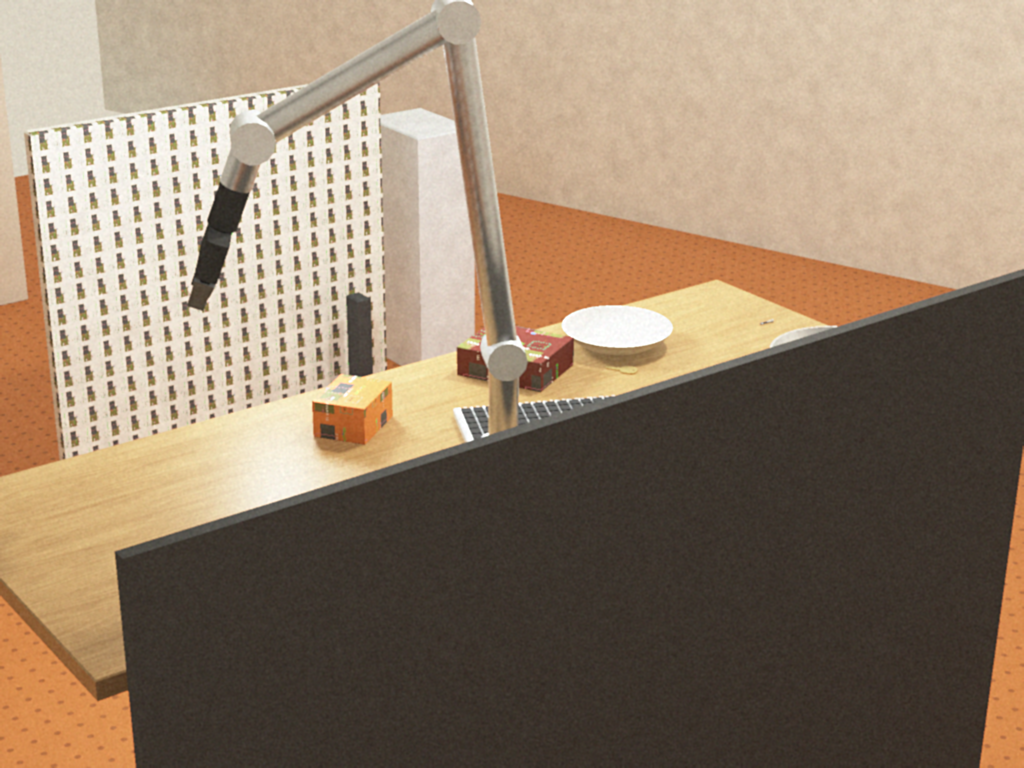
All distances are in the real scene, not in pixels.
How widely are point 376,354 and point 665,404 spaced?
2345 mm

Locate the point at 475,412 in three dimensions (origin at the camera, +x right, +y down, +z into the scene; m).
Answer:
(-0.056, 0.044, 2.685)

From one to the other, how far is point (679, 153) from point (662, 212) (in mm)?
241

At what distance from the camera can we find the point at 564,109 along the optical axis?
6503 mm

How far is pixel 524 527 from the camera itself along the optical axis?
7.138ft

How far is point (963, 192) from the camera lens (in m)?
5.726

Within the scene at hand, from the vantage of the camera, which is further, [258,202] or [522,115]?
[522,115]

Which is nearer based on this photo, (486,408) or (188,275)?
(486,408)

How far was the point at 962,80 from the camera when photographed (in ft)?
18.378

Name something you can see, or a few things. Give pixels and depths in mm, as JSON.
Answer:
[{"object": "bowl", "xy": [617, 329], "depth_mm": 3029}]

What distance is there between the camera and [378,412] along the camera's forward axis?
265.0 cm

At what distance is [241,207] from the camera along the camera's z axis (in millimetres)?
2312

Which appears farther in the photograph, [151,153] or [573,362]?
[151,153]

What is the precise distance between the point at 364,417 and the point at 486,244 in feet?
1.185

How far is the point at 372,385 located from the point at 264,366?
171.1 cm

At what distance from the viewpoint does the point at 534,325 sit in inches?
217.89

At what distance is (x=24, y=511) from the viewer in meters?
2.418

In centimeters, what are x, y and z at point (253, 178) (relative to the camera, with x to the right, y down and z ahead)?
(-34.0, -27.0, 229.7)
